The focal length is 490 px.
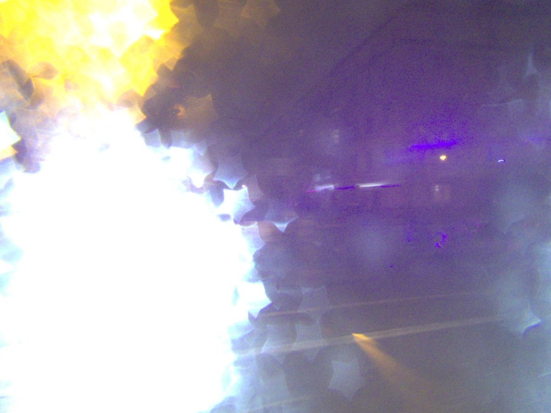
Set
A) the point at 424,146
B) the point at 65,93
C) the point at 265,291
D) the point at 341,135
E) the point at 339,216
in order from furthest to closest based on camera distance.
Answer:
the point at 341,135 → the point at 424,146 → the point at 65,93 → the point at 339,216 → the point at 265,291

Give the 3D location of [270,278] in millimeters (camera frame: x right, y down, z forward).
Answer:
(-121, 1698, 12147)

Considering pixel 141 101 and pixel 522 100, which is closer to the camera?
pixel 141 101

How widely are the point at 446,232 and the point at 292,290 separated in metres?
9.04

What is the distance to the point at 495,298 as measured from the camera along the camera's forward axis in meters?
8.55

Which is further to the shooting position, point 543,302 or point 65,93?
point 65,93

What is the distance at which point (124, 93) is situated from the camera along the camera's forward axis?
84.3 ft

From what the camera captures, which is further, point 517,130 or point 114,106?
point 517,130

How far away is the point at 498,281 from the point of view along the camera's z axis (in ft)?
36.2

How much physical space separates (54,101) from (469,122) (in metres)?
28.3

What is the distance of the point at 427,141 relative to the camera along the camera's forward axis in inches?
1423

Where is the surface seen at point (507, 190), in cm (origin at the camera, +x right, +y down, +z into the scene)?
(1210, -82, 2587)

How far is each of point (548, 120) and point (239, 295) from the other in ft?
117

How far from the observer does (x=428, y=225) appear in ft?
55.2

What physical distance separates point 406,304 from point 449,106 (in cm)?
3190

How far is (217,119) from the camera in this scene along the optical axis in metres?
25.3

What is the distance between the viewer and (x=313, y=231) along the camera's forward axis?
623 inches

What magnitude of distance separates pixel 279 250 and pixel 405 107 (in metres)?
21.5

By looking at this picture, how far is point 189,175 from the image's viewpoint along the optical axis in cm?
5581

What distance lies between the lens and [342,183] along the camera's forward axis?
46.2 m

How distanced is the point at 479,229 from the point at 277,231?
8966 millimetres

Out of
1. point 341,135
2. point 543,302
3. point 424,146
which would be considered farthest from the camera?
point 341,135

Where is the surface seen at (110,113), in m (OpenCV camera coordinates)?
(-8.06, -4.36, 24.00)
